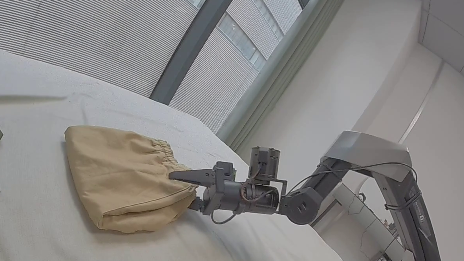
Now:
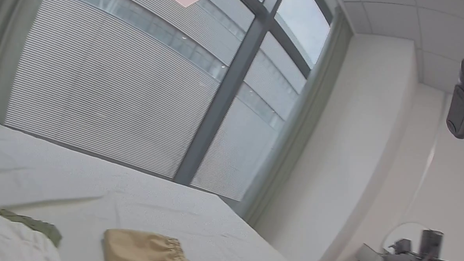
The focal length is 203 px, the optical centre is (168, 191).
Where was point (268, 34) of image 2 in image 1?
out of view
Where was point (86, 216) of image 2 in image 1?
[42, 116]
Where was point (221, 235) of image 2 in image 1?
[208, 153]
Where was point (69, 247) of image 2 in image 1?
[14, 151]
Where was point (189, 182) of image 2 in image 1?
[166, 104]
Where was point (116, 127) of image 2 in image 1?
[83, 32]
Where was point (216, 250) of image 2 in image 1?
[206, 166]
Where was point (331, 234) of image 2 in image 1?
[313, 169]
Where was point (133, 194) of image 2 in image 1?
[105, 101]
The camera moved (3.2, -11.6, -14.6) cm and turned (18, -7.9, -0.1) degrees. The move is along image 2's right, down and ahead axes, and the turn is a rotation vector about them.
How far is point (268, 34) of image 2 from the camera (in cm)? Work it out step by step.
Same point in image 1: out of view, so can't triangulate
Estimated depth: about 133.7 cm
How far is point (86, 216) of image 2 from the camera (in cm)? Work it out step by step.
Same point in image 1: (42, 116)
Lens distortion: too large to triangulate
Estimated depth: about 62.4 cm
